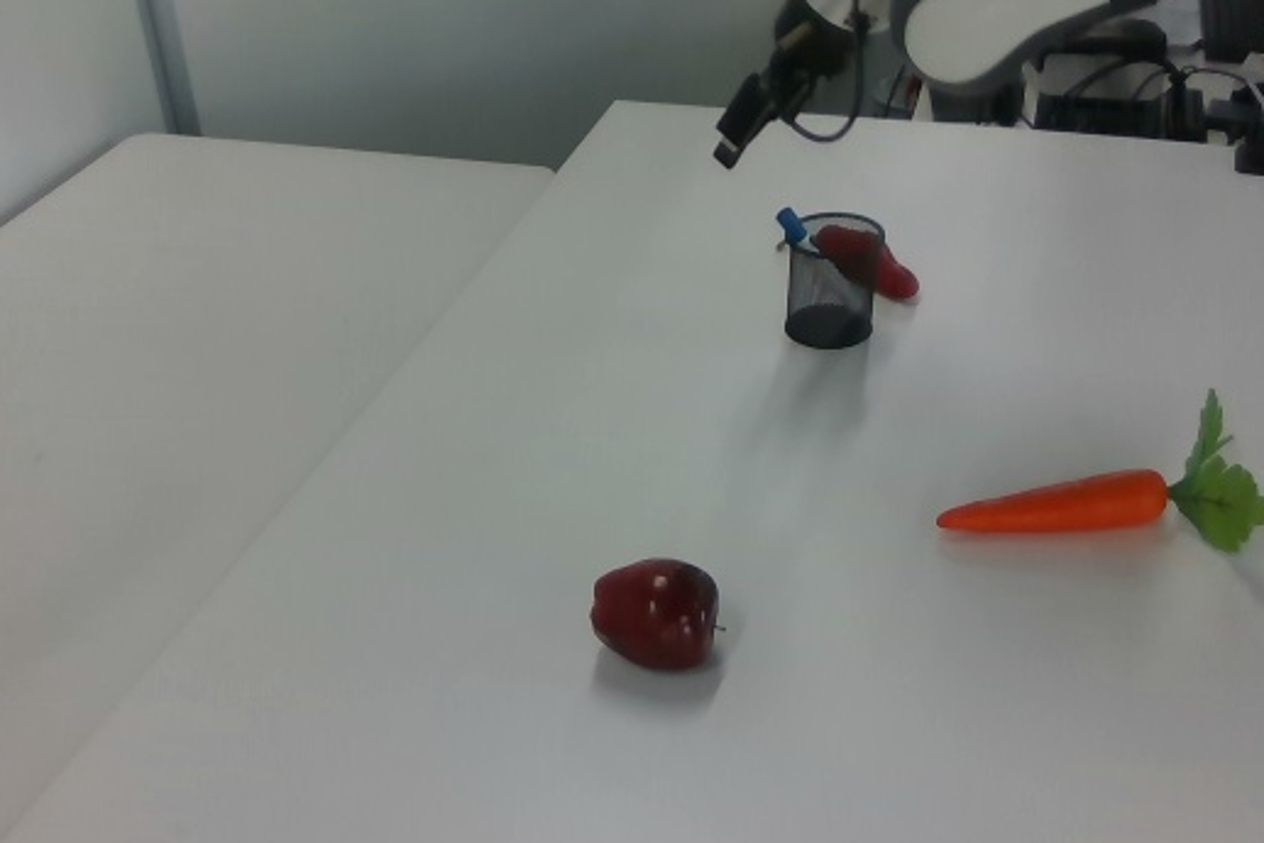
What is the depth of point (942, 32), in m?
1.006
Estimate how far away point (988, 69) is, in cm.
101.5
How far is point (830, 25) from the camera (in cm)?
116.0
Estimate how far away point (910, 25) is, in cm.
102.1
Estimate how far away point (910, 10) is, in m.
1.019
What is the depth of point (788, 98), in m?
1.227
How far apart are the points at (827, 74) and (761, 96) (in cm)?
5.6
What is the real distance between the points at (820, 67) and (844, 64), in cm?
2.0
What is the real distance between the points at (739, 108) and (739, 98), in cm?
0.8
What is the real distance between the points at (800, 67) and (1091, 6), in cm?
27.3
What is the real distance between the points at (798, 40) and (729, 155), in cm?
12.0
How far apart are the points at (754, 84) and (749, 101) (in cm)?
2.0
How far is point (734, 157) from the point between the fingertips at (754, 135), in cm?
5.2
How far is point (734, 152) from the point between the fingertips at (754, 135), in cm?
5.5
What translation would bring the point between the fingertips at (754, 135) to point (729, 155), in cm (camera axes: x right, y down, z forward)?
-2.7, 2.8, -4.5
